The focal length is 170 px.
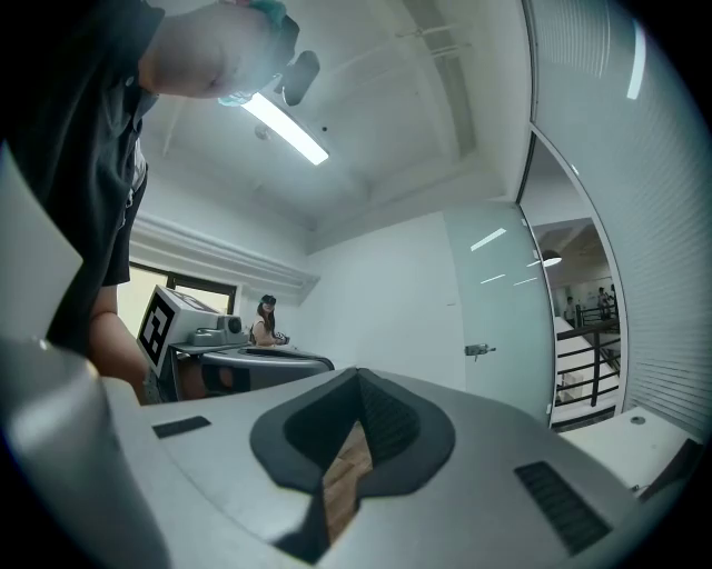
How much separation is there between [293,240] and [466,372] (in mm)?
3102

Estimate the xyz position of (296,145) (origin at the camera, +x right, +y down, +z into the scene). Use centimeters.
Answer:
(-59.0, -134.6, 127.7)

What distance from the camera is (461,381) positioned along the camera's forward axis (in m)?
1.353

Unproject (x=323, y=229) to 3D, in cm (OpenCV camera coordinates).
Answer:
(-65.8, -105.1, 304.0)

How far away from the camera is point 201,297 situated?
1.897 metres

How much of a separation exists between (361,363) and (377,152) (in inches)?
113.61

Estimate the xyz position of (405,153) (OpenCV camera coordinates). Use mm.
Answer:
(690, -1909, 2021)

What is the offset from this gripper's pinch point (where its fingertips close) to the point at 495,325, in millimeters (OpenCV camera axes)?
(1164, 285, 1050)

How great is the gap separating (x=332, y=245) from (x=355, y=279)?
870mm

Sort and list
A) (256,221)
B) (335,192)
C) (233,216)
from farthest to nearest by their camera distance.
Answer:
1. (335,192)
2. (256,221)
3. (233,216)

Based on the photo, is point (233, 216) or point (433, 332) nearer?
point (433, 332)

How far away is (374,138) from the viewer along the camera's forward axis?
5.908ft

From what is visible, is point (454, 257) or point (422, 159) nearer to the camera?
point (454, 257)

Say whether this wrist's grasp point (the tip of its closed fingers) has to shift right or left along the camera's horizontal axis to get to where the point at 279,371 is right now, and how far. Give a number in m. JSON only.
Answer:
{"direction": "left", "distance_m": 0.049}

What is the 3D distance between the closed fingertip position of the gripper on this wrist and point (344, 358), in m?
2.248

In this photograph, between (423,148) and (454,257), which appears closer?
(454,257)

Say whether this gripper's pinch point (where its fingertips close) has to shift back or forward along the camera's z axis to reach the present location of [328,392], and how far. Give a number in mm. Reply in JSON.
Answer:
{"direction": "back", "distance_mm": 29}

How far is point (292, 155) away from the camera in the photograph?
190.0 centimetres

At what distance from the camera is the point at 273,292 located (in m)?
2.533

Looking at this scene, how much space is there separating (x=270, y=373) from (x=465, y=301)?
4.786 ft

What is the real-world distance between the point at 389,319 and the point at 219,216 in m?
2.735

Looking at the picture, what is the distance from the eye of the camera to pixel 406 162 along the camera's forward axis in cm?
215.9

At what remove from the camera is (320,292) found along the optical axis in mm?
2646

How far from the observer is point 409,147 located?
1908 millimetres

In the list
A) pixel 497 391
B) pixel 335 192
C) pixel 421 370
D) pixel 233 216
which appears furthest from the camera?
pixel 335 192

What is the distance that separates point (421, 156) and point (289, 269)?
259.4 centimetres

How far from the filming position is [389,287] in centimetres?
199.4
